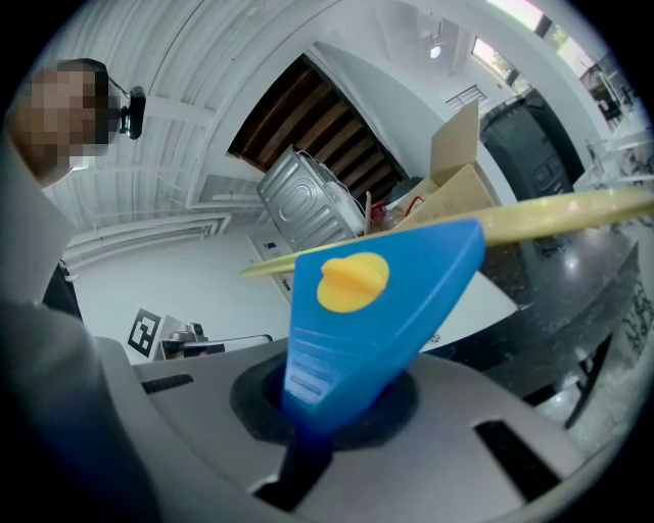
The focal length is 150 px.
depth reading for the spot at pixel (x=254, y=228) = 9.5 feet
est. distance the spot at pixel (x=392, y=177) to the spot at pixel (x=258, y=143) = 6.5 feet
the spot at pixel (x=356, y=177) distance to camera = 6.6 feet
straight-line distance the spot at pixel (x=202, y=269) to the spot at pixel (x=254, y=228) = 4.5 feet
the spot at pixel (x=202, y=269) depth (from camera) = 5.9 feet
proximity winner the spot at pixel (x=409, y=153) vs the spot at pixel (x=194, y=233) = The spot at pixel (x=409, y=153)
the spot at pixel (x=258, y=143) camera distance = 4.6 feet
